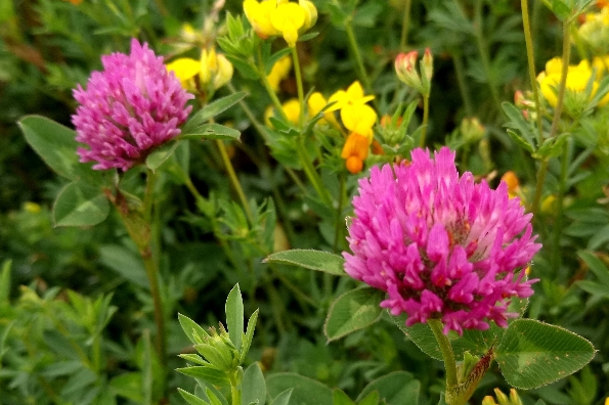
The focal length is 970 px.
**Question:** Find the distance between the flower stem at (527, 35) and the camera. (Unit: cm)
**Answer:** Roughly 18.1 cm.

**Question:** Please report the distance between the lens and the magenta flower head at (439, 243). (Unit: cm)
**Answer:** 15.1 cm, roughly.

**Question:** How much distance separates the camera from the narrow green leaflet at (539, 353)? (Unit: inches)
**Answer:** Roughly 6.5 in from the viewpoint.

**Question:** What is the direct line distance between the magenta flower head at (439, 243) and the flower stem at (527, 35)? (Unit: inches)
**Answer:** roughly 2.1 in

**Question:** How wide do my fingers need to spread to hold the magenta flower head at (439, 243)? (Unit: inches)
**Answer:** I'd say 1.3 in.

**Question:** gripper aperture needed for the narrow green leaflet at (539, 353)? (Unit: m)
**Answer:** roughly 0.011 m

